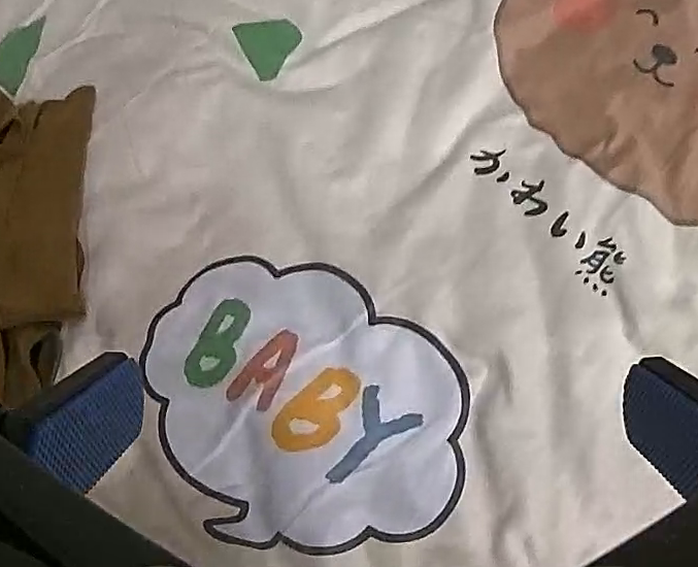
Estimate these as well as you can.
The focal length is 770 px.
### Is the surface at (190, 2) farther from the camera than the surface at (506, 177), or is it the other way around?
the surface at (190, 2)

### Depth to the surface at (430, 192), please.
0.386 m

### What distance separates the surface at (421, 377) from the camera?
0.351 m

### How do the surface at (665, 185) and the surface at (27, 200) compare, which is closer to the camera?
the surface at (665, 185)

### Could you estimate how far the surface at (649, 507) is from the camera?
0.298 m

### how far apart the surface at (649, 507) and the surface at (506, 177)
0.175 m

